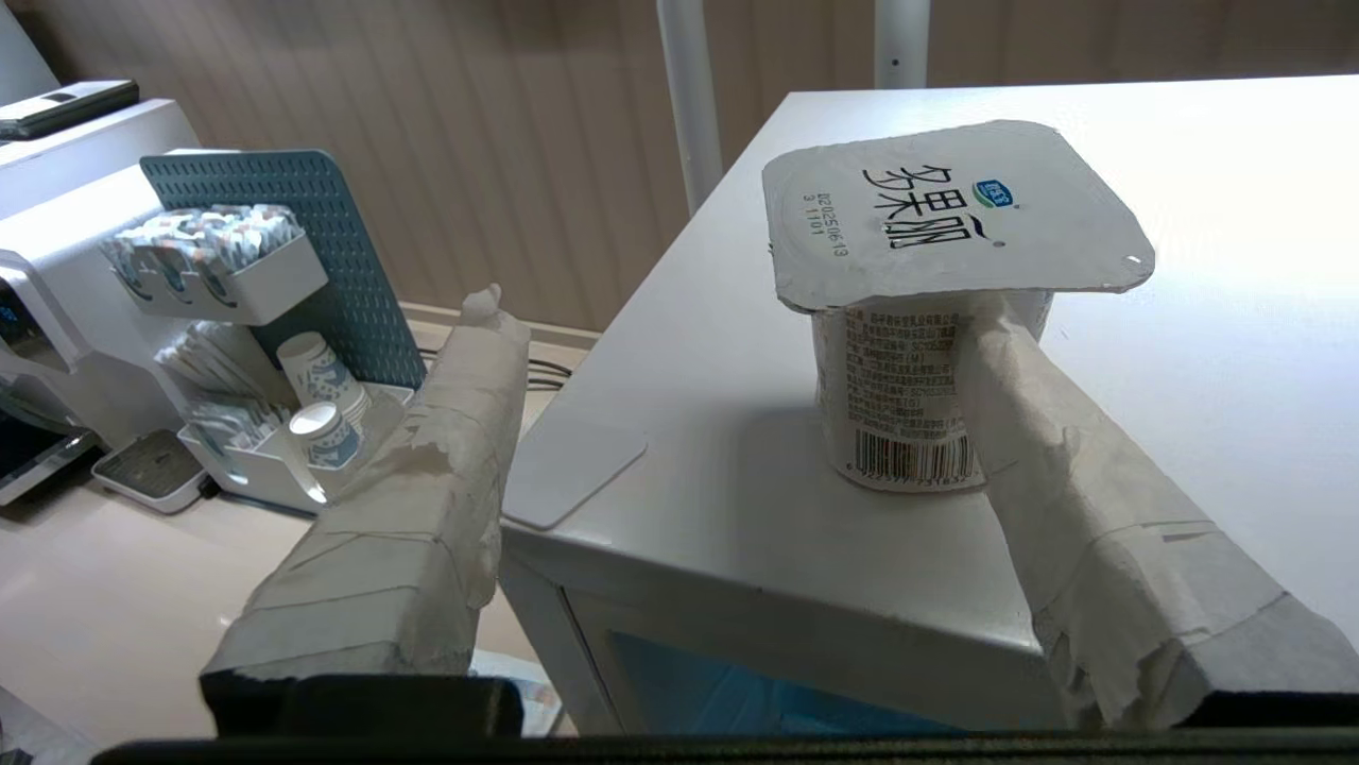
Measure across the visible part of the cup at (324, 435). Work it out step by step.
Physical span ≈ 5.5 cm
Edge pixels: (304, 451), (345, 419)
Apparent span = √((345 - 304)² + (451 - 419)²) = 52 px
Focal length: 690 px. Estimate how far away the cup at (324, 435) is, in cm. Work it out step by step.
Distance = focal length × physical span / apparent span = 690 × 5.5 / 52 = 73.0 cm
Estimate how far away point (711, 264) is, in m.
0.255
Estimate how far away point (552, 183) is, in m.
0.889
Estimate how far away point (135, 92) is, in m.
1.032
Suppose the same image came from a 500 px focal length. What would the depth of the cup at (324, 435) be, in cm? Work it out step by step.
Distance = focal length × physical span / apparent span = 500 × 5.5 / 52 = 52.9 cm
